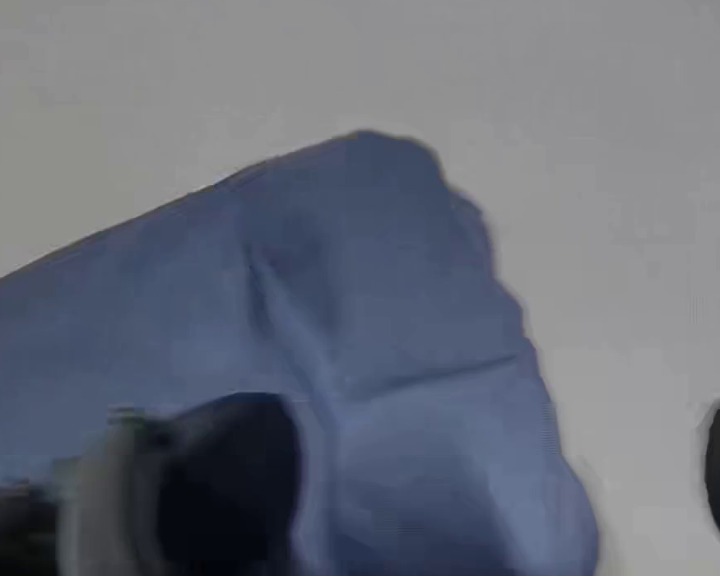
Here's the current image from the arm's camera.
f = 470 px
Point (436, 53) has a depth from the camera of 235 mm.
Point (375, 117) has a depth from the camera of 216 mm.
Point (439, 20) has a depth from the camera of 247 mm.
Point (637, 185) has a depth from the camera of 211 mm.
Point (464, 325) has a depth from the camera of 175 mm.
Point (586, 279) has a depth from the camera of 191 mm.
